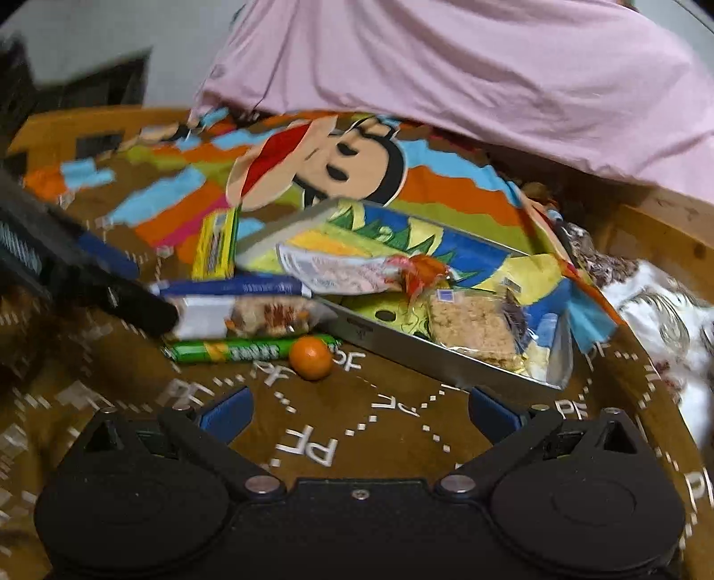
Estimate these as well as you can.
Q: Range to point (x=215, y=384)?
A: 8.2 inches.
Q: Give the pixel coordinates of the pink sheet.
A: (x=469, y=76)
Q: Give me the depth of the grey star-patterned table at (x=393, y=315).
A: No grey star-patterned table visible.
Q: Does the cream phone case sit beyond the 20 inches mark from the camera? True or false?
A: No cream phone case visible.
